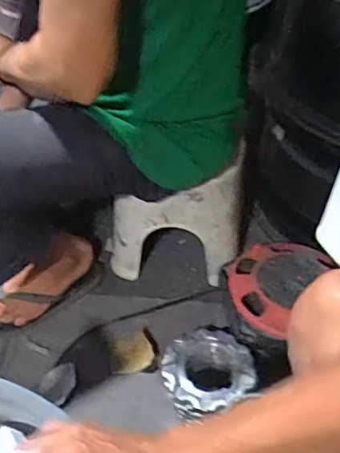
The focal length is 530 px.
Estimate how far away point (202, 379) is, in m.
0.788
